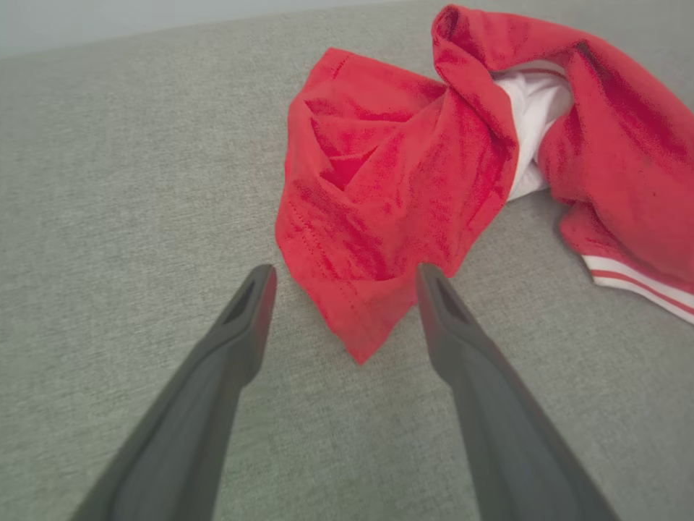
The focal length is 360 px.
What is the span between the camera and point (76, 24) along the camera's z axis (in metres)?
0.36

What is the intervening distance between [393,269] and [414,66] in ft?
0.61

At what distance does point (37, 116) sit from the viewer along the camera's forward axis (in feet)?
0.73

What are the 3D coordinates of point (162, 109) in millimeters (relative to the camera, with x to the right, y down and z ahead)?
(-120, -98, 228)

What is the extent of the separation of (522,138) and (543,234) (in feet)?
0.17

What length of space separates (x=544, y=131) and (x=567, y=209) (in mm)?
49

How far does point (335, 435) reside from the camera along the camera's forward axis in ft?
0.47

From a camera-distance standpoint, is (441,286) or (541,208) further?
(541,208)

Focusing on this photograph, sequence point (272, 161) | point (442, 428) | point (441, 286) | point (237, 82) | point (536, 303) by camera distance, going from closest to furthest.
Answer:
point (441, 286) < point (442, 428) < point (536, 303) < point (272, 161) < point (237, 82)

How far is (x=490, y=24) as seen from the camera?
6.80 inches

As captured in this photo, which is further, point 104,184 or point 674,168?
point 104,184

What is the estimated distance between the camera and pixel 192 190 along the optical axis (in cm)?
19.4

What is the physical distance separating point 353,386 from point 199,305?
78 mm

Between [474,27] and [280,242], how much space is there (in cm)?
14.5

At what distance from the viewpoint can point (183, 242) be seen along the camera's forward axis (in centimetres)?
17.8

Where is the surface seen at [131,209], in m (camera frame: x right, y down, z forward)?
(-0.114, -0.027, 0.187)

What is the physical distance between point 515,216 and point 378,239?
94mm

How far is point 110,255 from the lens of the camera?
0.17 metres

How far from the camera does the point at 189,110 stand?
0.23 m

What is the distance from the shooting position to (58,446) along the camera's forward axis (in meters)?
0.14

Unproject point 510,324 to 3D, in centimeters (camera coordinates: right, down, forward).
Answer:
(7.8, 3.0, 16.7)

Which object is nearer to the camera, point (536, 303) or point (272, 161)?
point (536, 303)

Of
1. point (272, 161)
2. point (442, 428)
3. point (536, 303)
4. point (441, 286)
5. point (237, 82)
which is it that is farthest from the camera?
point (237, 82)
